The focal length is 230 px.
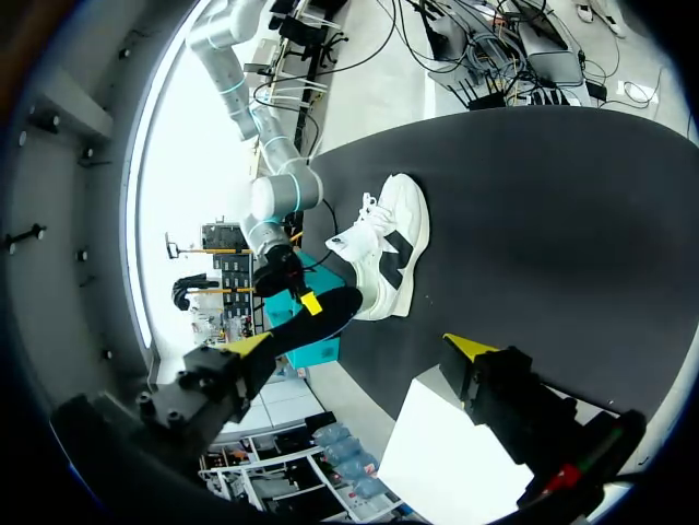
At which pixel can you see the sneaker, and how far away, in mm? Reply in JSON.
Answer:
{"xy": [388, 246], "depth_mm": 402}

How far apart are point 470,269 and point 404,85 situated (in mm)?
1745

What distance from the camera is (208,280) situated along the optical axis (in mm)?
2420

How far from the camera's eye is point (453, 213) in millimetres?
363

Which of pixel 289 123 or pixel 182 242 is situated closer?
pixel 182 242

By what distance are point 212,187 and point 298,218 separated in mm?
1409

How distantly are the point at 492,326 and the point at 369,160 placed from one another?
473 mm

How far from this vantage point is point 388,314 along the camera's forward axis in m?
0.43

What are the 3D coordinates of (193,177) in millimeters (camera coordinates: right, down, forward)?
(-2214, -1089, 2459)

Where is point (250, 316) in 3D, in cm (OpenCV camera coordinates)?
(-145.1, 82.8, 290.0)

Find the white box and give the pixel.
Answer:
(448,459)

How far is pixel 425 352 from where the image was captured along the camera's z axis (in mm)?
418

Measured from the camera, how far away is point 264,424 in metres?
2.22

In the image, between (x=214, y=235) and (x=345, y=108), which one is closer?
(x=345, y=108)

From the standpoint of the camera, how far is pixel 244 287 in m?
2.79

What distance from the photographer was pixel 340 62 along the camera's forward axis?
2227 mm

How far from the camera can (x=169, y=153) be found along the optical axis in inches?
84.93

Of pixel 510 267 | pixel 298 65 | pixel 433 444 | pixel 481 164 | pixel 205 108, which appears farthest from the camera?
pixel 298 65

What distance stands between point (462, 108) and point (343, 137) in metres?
1.42
